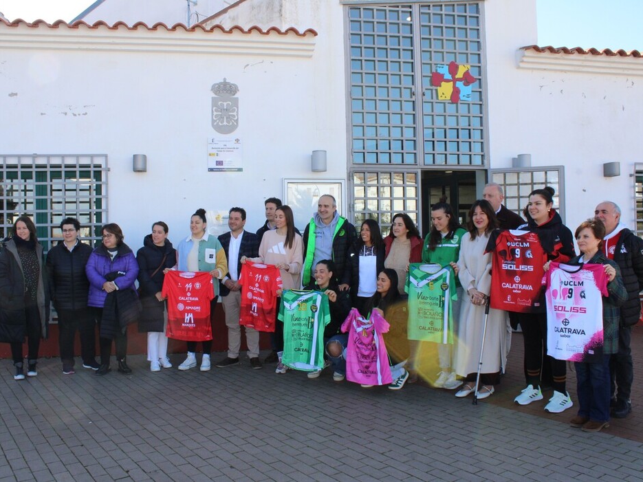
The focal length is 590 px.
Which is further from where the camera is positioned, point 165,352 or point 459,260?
point 165,352

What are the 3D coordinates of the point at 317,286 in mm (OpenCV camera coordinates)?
(-50, 551, 7168)

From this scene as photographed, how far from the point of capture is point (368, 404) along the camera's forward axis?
611 cm

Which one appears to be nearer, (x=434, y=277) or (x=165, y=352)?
(x=434, y=277)

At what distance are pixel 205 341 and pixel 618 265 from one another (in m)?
4.98

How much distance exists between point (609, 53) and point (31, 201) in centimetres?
943

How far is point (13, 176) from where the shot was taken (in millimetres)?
8461

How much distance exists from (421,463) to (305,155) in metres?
5.43

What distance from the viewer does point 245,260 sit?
24.4 ft

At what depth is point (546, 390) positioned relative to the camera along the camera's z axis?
6.39 meters

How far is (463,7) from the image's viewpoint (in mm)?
9738

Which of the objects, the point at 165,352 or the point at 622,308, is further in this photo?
the point at 165,352

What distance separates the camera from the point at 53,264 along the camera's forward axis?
749 centimetres

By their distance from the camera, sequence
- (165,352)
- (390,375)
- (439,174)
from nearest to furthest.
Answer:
(390,375) < (165,352) < (439,174)

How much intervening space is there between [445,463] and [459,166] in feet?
19.6

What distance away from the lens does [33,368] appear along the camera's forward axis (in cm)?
731

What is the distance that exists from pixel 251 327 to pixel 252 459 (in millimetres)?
2895

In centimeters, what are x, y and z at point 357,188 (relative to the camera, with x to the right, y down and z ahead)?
(57, -83, 928)

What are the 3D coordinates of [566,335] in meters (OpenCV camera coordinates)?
(2.21, 0.86, 5.32)

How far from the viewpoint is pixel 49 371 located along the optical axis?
7.55 metres

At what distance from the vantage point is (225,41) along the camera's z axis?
343 inches

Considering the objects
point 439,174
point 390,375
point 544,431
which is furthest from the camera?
point 439,174

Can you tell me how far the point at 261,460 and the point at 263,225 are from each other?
465 cm
